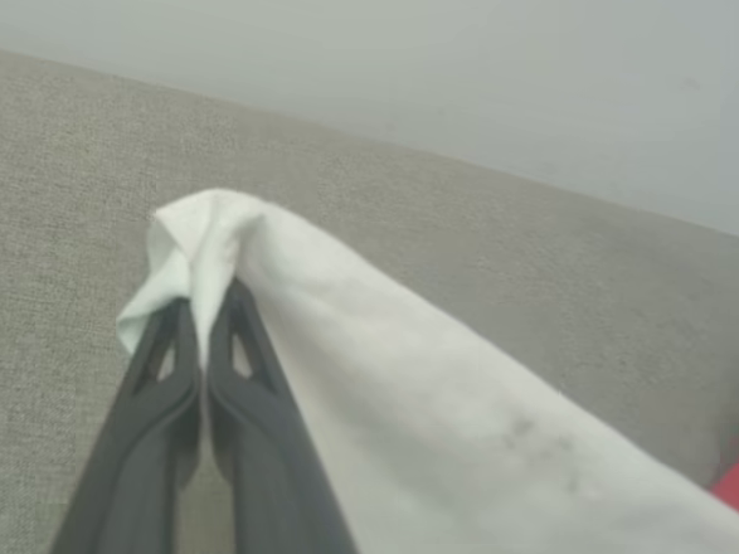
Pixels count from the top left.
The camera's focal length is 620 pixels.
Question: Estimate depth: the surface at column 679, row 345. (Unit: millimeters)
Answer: approx. 382 mm

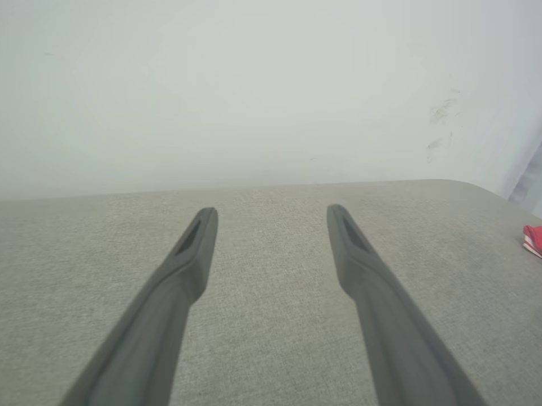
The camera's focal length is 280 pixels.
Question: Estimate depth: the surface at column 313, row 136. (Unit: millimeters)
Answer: approx. 635 mm

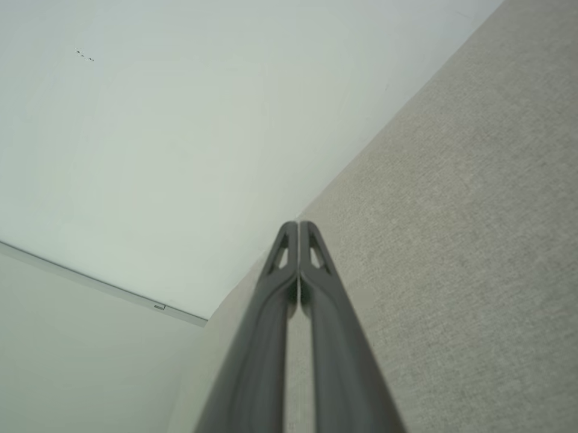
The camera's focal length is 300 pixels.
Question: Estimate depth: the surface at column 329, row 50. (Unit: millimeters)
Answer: approx. 540 mm

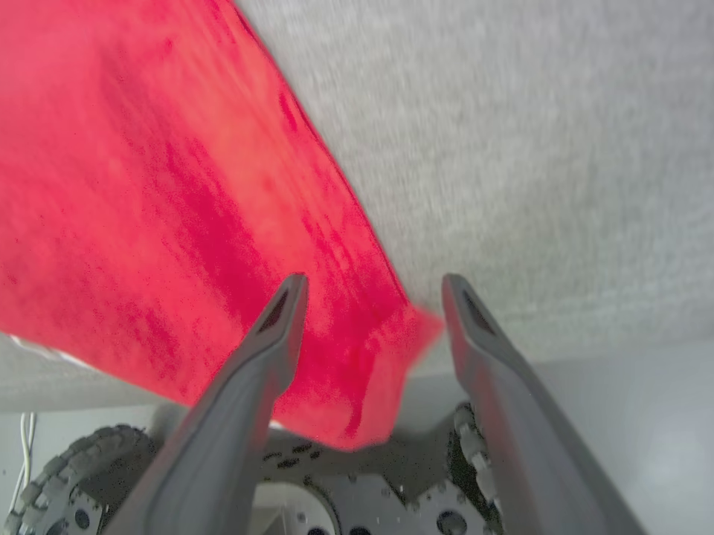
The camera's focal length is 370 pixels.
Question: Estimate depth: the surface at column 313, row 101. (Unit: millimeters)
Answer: approx. 126 mm

